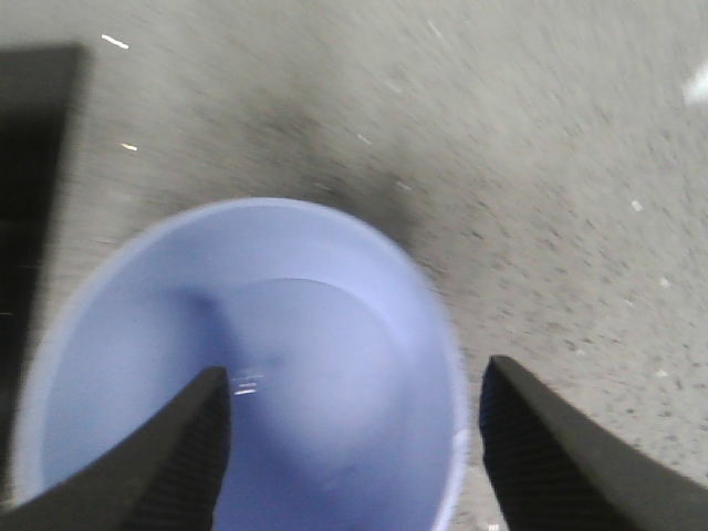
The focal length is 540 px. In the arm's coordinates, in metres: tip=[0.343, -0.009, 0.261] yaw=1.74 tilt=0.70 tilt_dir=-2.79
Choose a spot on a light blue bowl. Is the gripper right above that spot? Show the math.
Light blue bowl: at (283, 292)
Going straight down, the gripper lands at: (402, 417)
Offset right in the picture ≈ -0.049 m
Offset up in the picture ≈ 0.055 m
Picture right, in the arm's axes = (cos(yaw), sin(yaw)) = (cos(1.74), sin(1.74)) = (-0.168, 0.986)
Picture up, in the arm's axes = (-sin(yaw), cos(yaw)) = (-0.986, -0.168)
Move = offset right × picture right + offset up × picture up = -0.049 × (-0.168, 0.986) + 0.055 × (-0.986, -0.168) = (-0.046, -0.058) m
Goal = tip + move = (0.343, -0.009) + (-0.046, -0.058) = (0.297, -0.067) m
Distance to move = √((-0.046)² + (-0.058)²) = 0.074 m
Lined up (within 0.02 m)? 0.074 ≥ 0.02, so no
